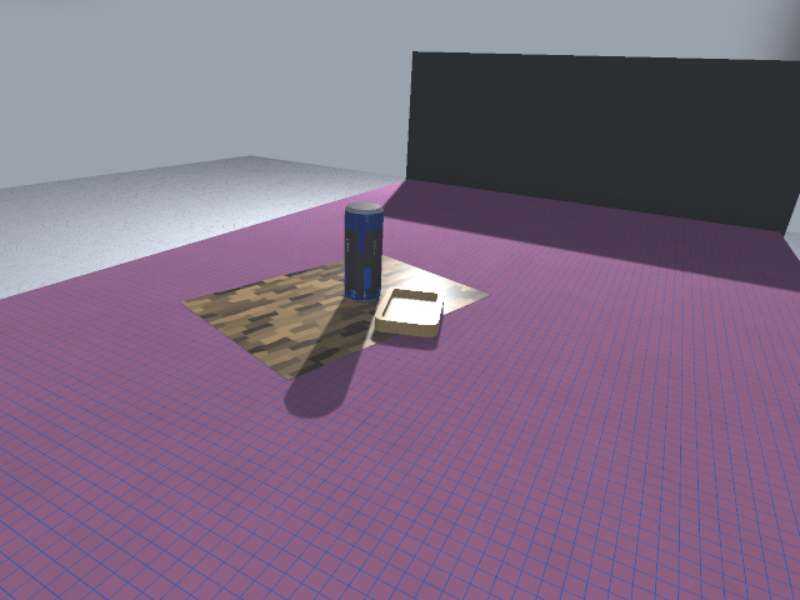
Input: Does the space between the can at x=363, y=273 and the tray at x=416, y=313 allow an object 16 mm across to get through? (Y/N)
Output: N
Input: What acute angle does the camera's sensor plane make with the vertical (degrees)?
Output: 23 degrees
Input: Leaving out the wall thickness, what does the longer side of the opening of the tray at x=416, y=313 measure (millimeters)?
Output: 98 mm
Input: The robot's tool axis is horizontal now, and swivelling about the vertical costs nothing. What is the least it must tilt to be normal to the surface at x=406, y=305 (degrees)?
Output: 90 degrees
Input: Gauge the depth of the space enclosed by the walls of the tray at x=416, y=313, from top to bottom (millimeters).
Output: 8 mm
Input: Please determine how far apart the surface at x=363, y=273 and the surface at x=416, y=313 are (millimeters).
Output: 94 mm
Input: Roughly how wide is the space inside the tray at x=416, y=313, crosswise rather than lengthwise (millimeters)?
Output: 64 mm
